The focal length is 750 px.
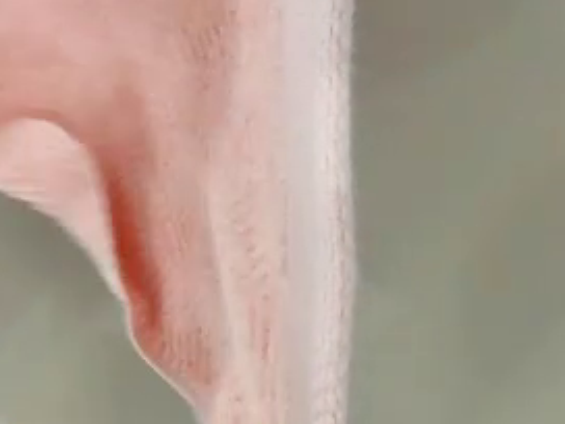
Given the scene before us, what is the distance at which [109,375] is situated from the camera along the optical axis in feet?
1.729

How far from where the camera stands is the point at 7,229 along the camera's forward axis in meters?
0.534

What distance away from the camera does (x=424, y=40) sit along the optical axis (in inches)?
17.48

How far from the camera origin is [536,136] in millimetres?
434

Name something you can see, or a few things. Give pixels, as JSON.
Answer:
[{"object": "towel", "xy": [293, 281]}]

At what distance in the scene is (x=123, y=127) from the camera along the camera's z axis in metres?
0.419

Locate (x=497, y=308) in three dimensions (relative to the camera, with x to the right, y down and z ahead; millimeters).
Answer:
(134, 59, 453)

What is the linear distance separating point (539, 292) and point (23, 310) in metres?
0.367

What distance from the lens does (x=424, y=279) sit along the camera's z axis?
462mm

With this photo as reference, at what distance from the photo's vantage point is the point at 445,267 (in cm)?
45.8

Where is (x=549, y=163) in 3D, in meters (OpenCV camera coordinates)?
(0.161, -0.031, 0.434)

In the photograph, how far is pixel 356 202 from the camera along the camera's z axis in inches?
18.30
